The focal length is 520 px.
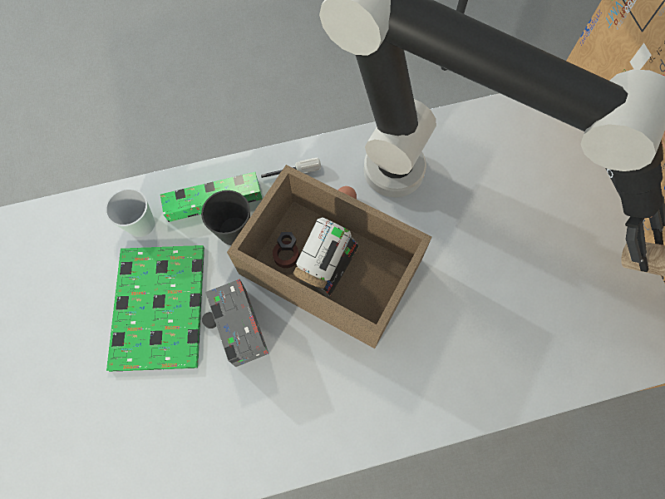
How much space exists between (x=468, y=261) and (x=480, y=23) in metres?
0.458

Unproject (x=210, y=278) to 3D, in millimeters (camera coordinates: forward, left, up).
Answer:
(1021, 238, -56)

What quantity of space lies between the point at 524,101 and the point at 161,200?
27.25 inches

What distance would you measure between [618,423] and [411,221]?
95.2 cm

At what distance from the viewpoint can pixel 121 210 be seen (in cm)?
103.3

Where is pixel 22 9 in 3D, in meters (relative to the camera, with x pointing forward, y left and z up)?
(2.062, 1.224, 0.946)

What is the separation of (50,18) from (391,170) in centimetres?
177.0

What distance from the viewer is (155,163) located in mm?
1805

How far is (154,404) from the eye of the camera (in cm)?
93.5

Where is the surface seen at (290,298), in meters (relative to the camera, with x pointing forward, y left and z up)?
(0.967, 0.078, -0.090)

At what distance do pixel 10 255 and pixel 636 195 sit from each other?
113.8 centimetres

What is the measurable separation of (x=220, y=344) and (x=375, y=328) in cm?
30.4

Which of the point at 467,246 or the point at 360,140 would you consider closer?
the point at 467,246

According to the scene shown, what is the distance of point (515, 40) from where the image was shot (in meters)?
0.723

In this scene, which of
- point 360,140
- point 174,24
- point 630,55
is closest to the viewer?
point 630,55

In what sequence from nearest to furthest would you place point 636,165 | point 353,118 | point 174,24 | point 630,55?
point 636,165 < point 630,55 < point 353,118 < point 174,24

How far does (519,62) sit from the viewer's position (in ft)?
2.342

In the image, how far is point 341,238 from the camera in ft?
2.911

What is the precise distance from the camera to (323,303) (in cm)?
87.6

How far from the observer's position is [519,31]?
2003mm

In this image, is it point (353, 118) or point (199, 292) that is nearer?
point (199, 292)

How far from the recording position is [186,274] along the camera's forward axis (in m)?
1.011
